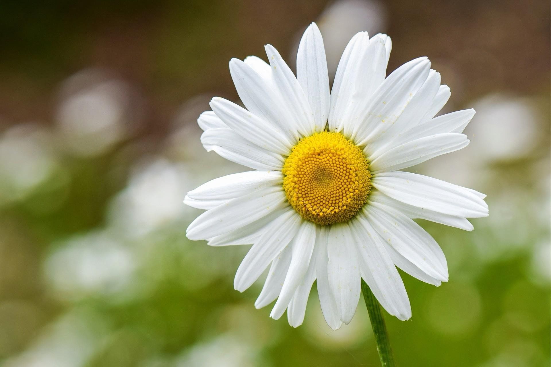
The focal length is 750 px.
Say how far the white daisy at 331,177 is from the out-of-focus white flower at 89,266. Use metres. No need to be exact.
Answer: Close to 0.23 m.
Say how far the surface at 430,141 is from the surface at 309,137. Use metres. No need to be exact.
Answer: Close to 0.02 m.
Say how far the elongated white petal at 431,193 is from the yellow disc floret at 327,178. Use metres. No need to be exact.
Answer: Close to 0.02 m.
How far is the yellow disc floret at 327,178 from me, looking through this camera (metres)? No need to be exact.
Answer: It's roughly 0.13 m from the lens.
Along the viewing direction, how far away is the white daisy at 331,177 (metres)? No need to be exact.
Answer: I'd say 0.13 m.
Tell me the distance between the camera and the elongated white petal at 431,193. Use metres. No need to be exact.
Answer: Approximately 0.12 m.
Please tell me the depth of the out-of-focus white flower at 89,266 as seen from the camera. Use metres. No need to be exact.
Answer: Estimated at 0.34 m.
